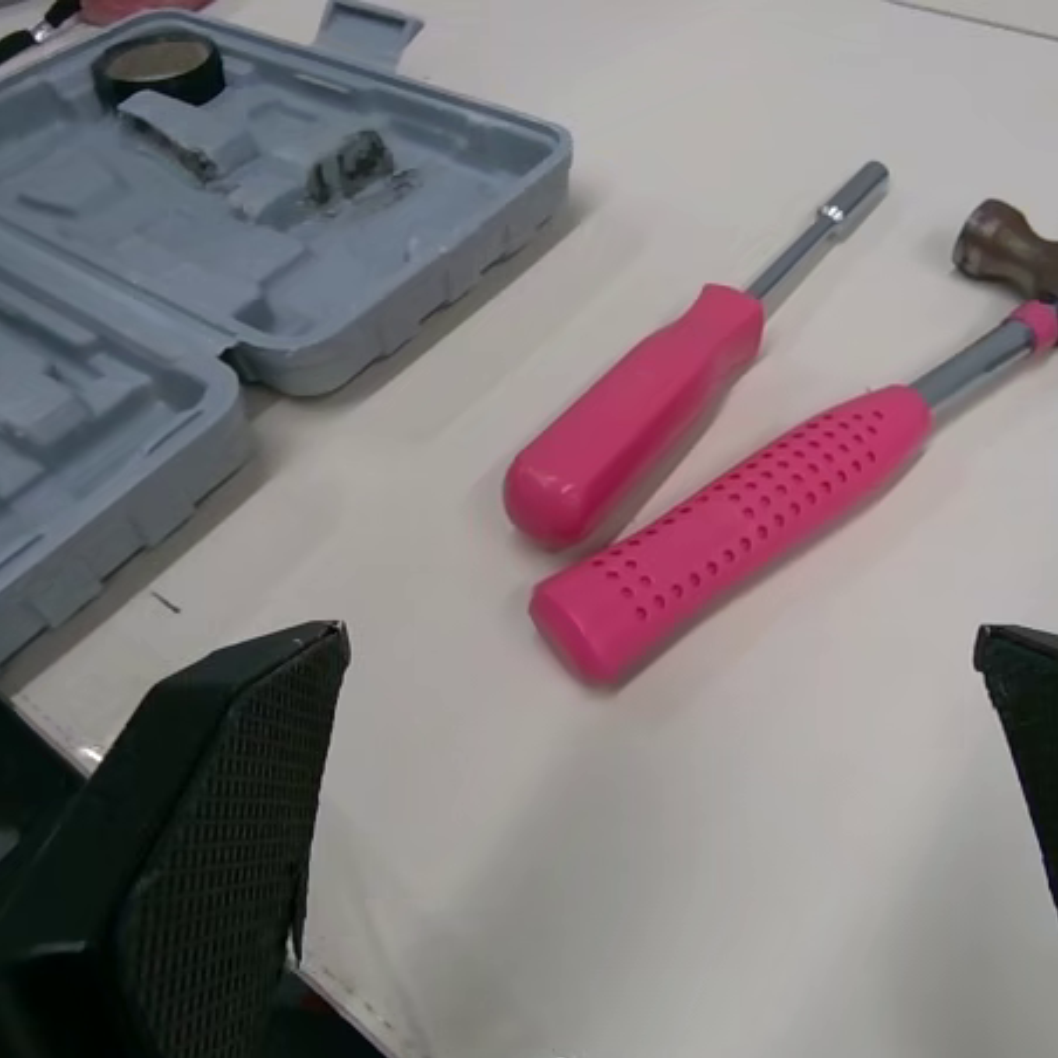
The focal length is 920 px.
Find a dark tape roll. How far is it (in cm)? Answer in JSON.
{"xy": [176, 64], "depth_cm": 31.6}
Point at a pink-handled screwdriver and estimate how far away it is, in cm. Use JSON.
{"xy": [586, 462], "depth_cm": 19.1}
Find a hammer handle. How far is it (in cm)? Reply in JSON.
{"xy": [628, 598], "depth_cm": 17.3}
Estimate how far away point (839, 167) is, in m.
0.277
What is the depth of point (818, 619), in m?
0.180
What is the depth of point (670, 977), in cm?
14.3
